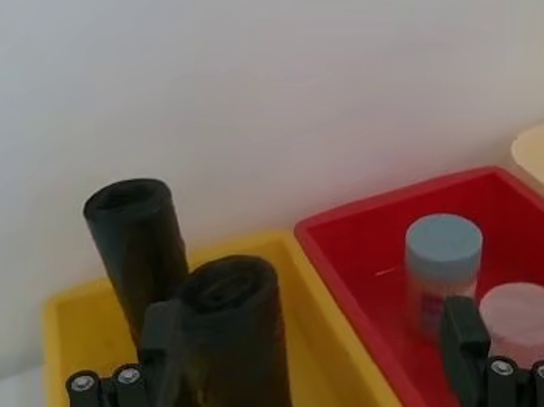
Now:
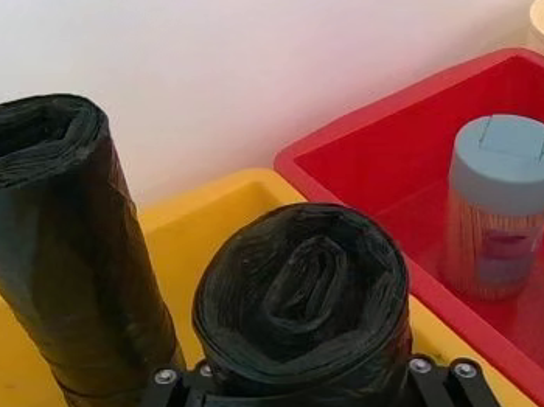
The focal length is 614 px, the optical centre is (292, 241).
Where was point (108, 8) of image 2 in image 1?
[198, 126]
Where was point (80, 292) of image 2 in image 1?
[145, 281]
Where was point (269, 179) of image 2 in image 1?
[288, 239]
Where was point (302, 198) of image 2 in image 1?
[305, 253]
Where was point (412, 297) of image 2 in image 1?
[346, 322]
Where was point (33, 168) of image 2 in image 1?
[131, 215]
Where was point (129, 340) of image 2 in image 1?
hidden
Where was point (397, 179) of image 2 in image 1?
[391, 252]
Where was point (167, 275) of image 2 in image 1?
hidden
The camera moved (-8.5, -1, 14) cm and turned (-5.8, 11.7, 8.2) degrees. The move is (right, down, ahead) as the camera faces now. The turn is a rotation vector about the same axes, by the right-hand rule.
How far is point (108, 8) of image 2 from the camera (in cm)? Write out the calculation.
Match in image 1: (198, 126)
Lens distortion: small
Without the rotation = (198, 126) rotated by (5.8, -11.7, -8.2) degrees = (38, 77)
Shift in x = 38 - 108 = -70 px
Pixels from centre = 38 - 292 = -254 px
Depth = (focal length * move right - pixels from centre * move ahead) / shift = (614 * (-8.5) - (-254) * 14) / (-70) = (-5219 - (-3556)) / (-70) = -1663 / (-70) = 23.8 cm
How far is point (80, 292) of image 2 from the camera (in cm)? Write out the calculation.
Match in image 1: (145, 281)
Lens distortion: small
Without the rotation = (145, 281) rotated by (5.8, -11.7, -8.2) degrees = (8, 251)
Shift in x = 8 - 80 = -72 px
Pixels from centre = 8 - 292 = -284 px
Depth = (focal length * move right - pixels from centre * move ahead) / shift = (614 * (-8.5) - (-284) * 14) / (-72) = (-5219 - (-3976)) / (-72) = -1243 / (-72) = 17.3 cm
